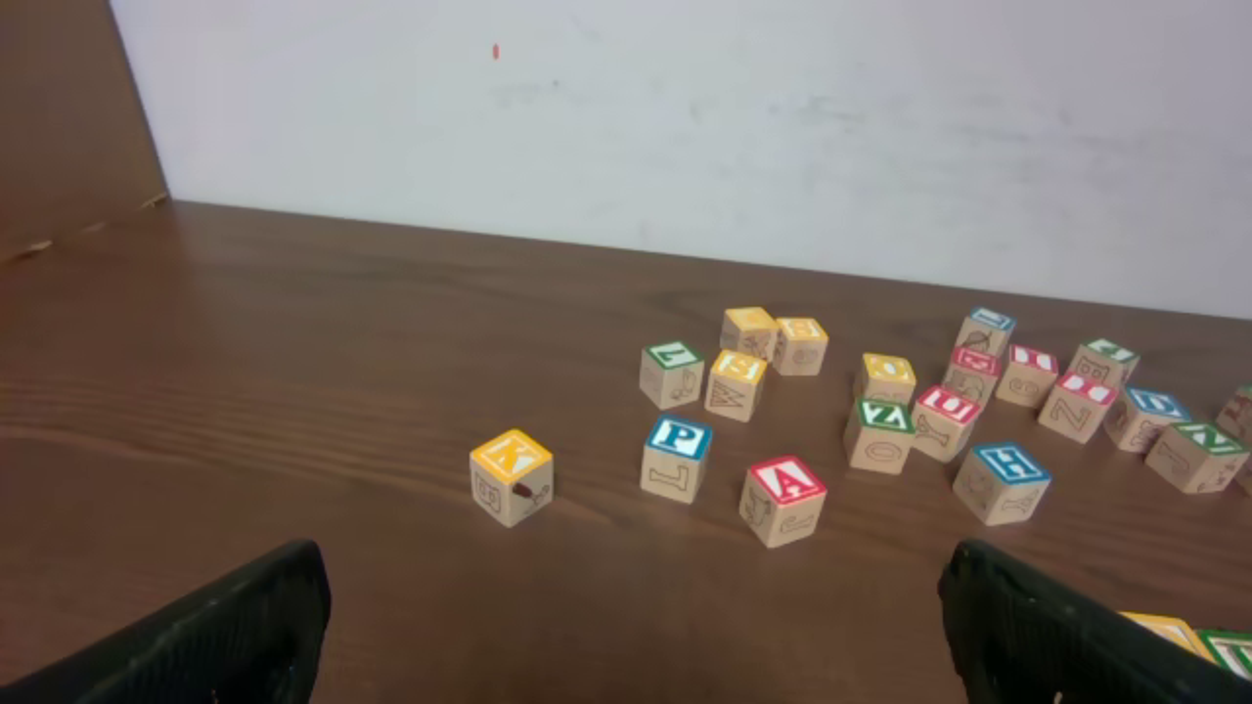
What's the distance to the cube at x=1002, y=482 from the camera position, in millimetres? 322 mm
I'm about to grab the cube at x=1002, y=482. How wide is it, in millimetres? 42 mm
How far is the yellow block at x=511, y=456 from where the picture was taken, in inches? 12 in
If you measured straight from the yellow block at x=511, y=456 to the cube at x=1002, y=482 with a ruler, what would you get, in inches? 10 in
